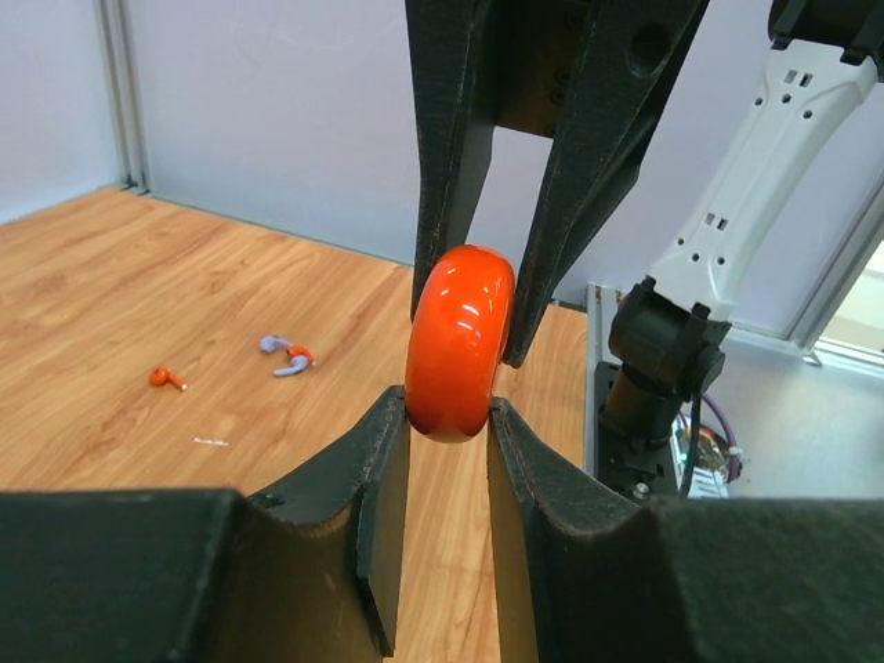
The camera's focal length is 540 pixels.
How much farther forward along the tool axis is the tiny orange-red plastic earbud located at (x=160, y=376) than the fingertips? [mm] 183
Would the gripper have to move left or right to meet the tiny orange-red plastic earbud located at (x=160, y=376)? left
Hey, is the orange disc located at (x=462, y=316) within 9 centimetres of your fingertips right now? Yes
